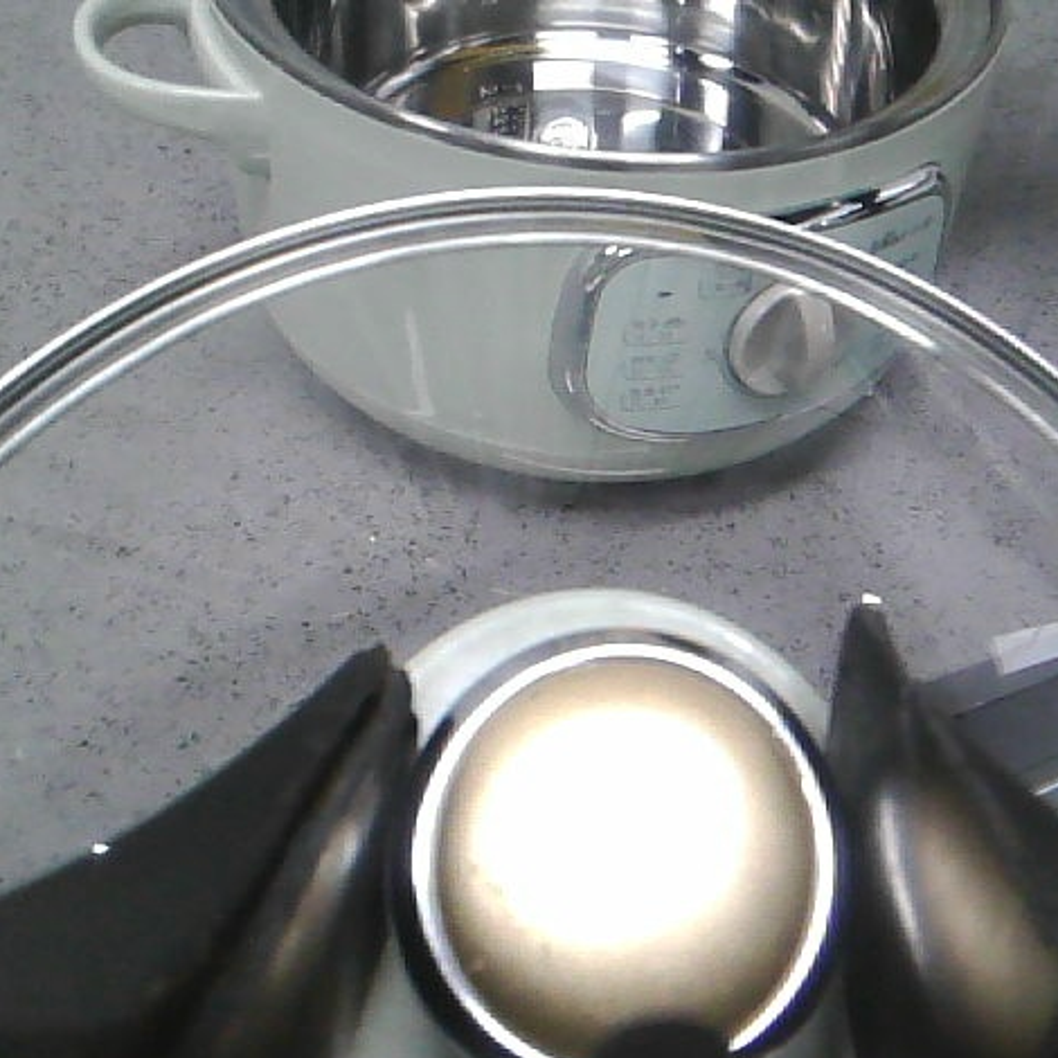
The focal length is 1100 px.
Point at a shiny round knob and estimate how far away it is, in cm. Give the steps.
Location: (782, 336)
Endpoints: (730, 339), (836, 339)
Apparent size = 836 − 730 = 106 px
Real size ≈ 2.9 cm
Depth = focal length × real size / apparent size = 1100 × 2.9 / 106 = 30.1 cm
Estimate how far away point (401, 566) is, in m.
0.345
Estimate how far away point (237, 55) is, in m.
0.292
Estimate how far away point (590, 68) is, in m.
0.445
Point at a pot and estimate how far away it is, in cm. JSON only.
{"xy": [500, 91], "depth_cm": 43.5}
